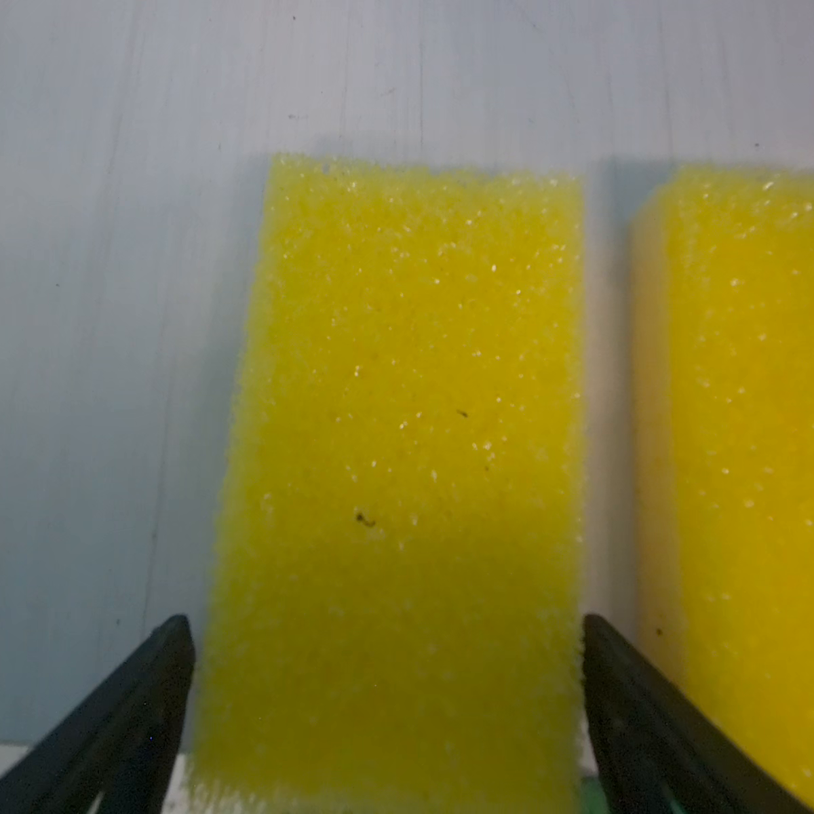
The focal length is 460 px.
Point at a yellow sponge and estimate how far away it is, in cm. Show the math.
Pixel: (391, 665)
Opposite edges: (226, 479), (579, 507)
Size in the image = sqrt((579 - 226)**2 + (507 - 479)**2) = 354 px
True size ~ 6.6 cm
Distance from the camera = focal length * true size / size in the image = 460 * 6.6 / 354 = 8.6 cm
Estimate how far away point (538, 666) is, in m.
0.079
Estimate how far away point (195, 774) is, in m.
0.077
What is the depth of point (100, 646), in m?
0.100
